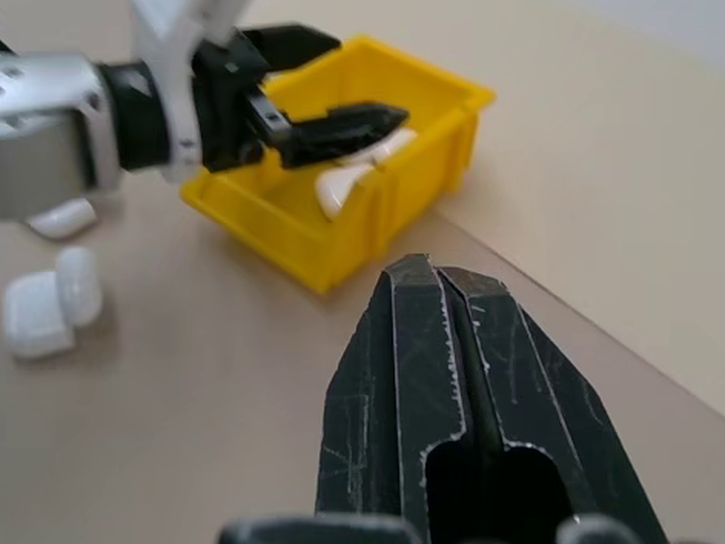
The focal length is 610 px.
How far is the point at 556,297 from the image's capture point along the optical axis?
14.80 inches

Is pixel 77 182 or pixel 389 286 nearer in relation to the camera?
pixel 389 286

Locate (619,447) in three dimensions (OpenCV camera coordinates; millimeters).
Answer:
(27, 18, 62)

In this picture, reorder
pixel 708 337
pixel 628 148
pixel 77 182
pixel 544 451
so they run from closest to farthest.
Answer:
pixel 544 451, pixel 77 182, pixel 708 337, pixel 628 148

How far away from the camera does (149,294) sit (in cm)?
36.1

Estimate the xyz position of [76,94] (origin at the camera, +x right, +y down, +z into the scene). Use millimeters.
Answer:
(-119, -74, 255)

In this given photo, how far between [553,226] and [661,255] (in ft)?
0.251

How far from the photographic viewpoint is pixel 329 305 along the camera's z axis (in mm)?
358

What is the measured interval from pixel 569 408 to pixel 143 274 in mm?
344

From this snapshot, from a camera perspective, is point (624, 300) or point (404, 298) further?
point (624, 300)

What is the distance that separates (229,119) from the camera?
29.1 cm

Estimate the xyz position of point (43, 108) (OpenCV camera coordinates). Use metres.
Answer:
(-0.129, -0.066, 0.247)

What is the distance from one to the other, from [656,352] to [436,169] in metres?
0.175

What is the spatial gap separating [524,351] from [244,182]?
348 mm

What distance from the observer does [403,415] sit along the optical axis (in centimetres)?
6.1

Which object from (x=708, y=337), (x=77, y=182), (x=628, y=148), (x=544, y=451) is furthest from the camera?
(x=628, y=148)

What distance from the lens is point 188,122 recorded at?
0.916ft

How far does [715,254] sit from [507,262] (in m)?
0.158

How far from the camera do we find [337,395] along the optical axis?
6.6 centimetres

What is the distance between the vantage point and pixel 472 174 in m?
0.457

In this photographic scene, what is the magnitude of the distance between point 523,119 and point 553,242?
160 mm

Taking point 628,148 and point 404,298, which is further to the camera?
point 628,148

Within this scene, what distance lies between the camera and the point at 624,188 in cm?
46.5
